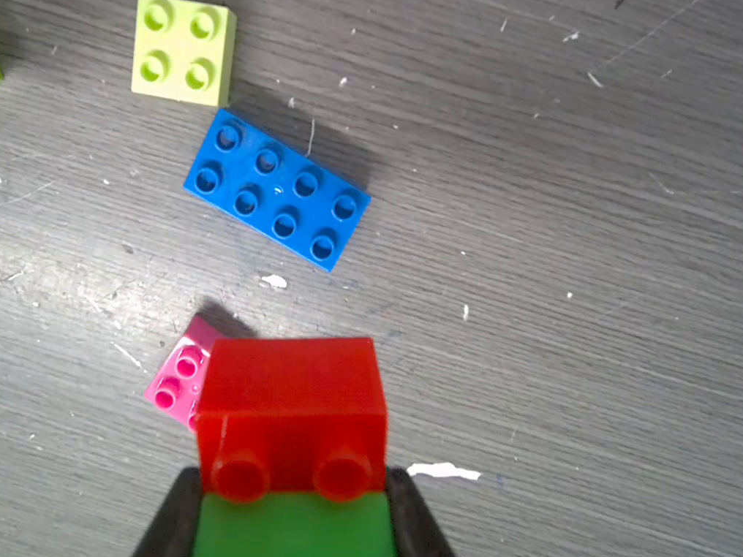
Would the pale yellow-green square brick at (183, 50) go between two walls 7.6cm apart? Yes
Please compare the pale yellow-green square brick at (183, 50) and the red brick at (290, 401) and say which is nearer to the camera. The red brick
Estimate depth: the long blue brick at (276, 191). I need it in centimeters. 18.0cm
